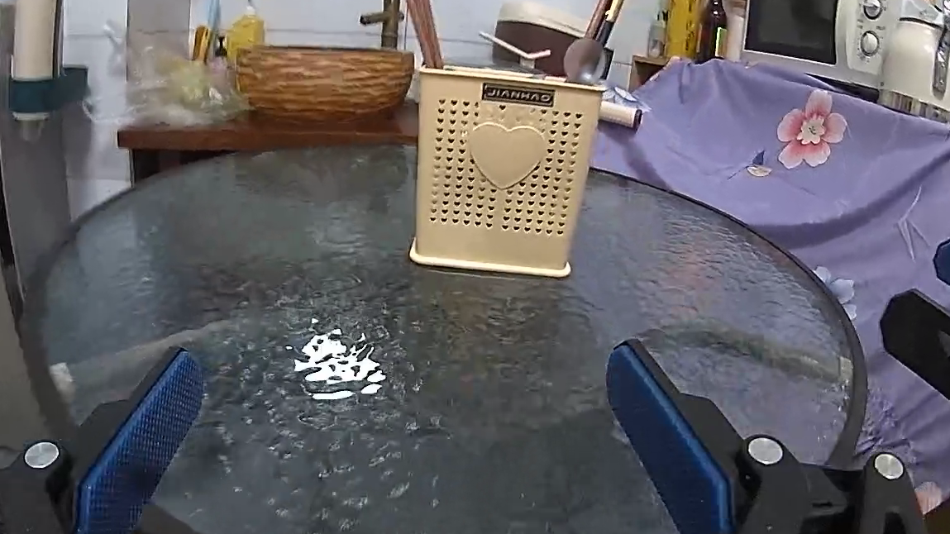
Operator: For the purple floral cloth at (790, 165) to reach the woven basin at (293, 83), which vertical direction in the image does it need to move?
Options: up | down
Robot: up
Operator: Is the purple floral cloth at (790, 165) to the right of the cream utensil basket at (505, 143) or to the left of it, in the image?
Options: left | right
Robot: right
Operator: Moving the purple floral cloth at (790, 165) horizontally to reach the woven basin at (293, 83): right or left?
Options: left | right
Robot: left
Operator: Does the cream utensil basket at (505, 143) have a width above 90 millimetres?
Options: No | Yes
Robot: Yes
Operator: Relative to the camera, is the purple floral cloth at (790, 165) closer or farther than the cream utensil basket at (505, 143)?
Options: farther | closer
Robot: farther
